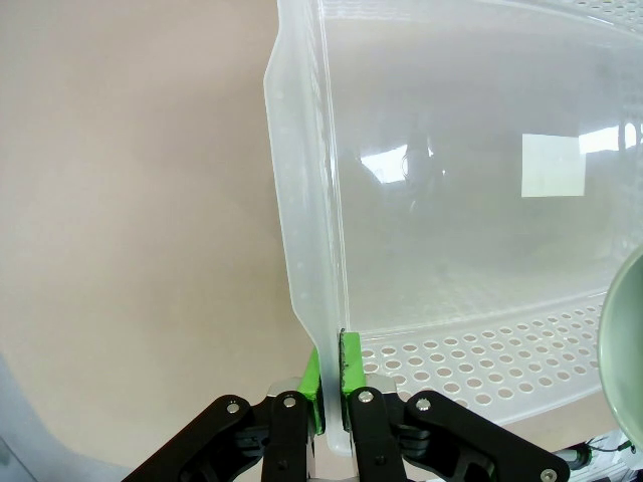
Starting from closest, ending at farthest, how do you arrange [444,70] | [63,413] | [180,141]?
[444,70]
[180,141]
[63,413]

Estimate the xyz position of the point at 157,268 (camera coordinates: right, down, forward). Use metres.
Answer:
(-0.114, 0.016, 0.236)

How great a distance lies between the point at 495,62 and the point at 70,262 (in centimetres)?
32.8

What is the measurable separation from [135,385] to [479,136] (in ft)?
1.098

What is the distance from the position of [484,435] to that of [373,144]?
15.7 centimetres

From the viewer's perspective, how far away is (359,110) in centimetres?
18.8

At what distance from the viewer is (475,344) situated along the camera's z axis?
0.649ft

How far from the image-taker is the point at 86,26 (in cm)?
17.6

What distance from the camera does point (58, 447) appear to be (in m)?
0.363

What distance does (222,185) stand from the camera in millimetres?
212

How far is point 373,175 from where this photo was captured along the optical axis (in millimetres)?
201

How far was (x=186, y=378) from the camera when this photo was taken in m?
0.272

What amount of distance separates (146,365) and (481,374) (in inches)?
10.04

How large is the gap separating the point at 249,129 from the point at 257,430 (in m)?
0.161

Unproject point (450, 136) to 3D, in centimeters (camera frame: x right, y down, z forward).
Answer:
(7.3, -6.3, 19.2)

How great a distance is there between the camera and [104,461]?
351 mm

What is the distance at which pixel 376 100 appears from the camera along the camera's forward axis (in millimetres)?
185

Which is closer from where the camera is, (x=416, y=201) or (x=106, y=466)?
(x=416, y=201)

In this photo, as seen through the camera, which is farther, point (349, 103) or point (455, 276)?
point (455, 276)

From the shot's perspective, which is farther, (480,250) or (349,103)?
(480,250)

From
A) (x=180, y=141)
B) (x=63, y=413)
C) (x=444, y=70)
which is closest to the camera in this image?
(x=444, y=70)

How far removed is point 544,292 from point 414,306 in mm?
95

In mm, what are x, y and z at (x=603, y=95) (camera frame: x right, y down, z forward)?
(182, -97, 169)
